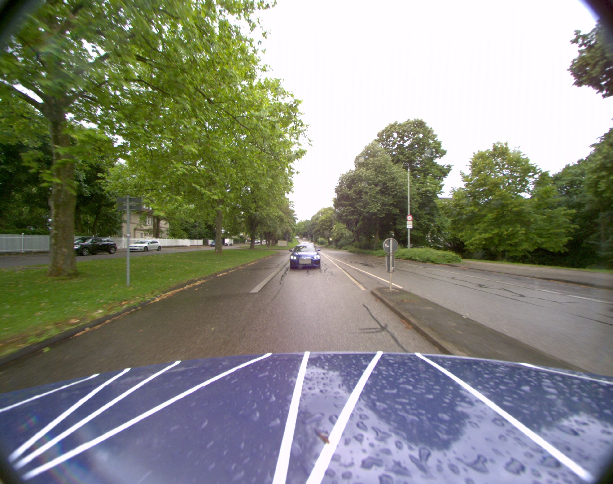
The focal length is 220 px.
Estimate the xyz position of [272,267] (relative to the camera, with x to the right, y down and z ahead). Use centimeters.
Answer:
(-243, 159, 1469)

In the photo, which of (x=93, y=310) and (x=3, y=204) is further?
(x=3, y=204)

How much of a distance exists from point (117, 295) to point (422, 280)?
36.0ft

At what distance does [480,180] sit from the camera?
62.6 feet

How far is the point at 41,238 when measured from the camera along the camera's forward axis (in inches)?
752

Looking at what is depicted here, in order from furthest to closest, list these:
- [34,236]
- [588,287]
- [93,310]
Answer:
1. [34,236]
2. [588,287]
3. [93,310]

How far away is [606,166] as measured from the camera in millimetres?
8150

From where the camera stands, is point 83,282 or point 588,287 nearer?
point 83,282

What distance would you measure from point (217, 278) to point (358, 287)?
275 inches

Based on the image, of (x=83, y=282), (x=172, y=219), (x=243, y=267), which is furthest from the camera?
(x=172, y=219)

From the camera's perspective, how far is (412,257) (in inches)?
734

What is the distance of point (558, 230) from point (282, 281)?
23882 millimetres

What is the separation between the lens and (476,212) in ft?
63.1

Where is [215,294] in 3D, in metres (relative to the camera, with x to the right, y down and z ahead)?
(-3.18, 1.72, 7.38)

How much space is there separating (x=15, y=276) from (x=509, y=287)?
18063mm

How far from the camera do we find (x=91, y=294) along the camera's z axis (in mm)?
6271

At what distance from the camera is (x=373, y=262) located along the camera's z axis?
18.3 metres

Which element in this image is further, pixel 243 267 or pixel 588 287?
pixel 243 267

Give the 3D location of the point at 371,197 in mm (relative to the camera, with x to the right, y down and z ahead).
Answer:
(7347, -5312, 24668)

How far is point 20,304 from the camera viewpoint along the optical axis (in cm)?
504

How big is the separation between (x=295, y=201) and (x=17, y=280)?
179 ft

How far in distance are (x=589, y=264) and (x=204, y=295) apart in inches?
1213

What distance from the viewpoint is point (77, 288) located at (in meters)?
6.56
